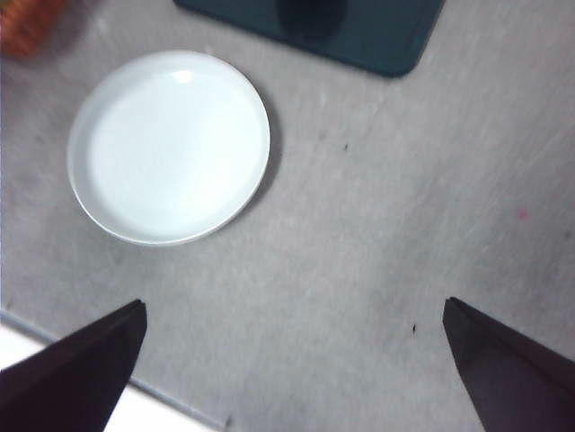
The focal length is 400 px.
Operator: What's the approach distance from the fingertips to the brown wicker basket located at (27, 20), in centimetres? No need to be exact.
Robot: The brown wicker basket located at (27, 20): 33 cm.
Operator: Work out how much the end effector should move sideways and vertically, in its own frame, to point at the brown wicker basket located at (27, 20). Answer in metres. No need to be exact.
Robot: Move 0.26 m left and 0.11 m up.
